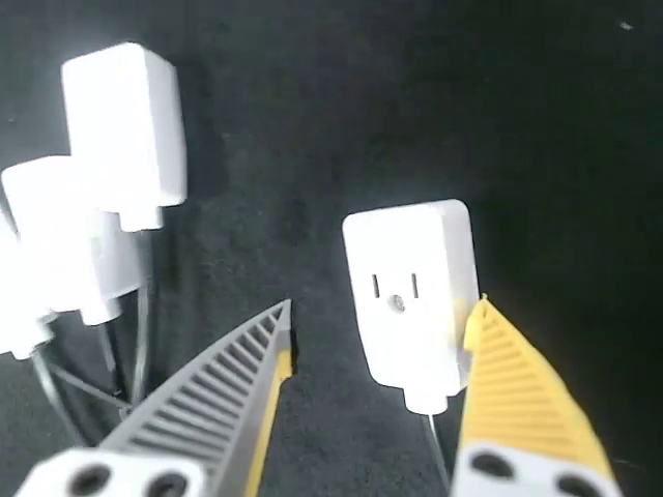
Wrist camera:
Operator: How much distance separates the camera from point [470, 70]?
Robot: Relative to the camera, point [470, 70] sits at a depth of 13.5 cm.
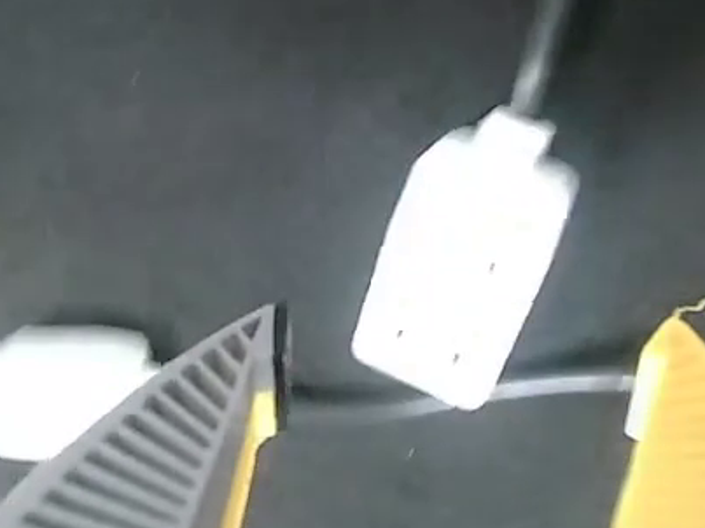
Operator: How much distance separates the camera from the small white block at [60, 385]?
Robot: Relative to the camera, the small white block at [60, 385] sits at a depth of 22.7 cm.
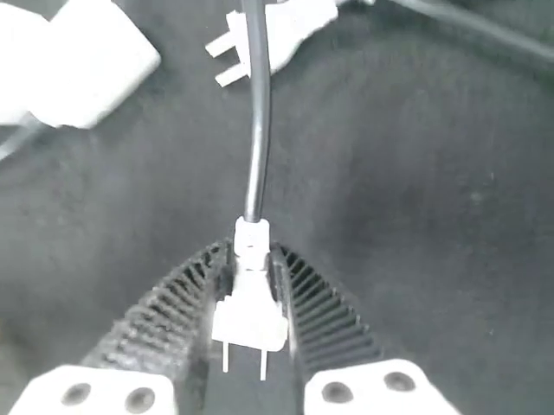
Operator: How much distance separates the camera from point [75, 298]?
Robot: Relative to the camera, point [75, 298] sits at a depth of 19.3 cm.
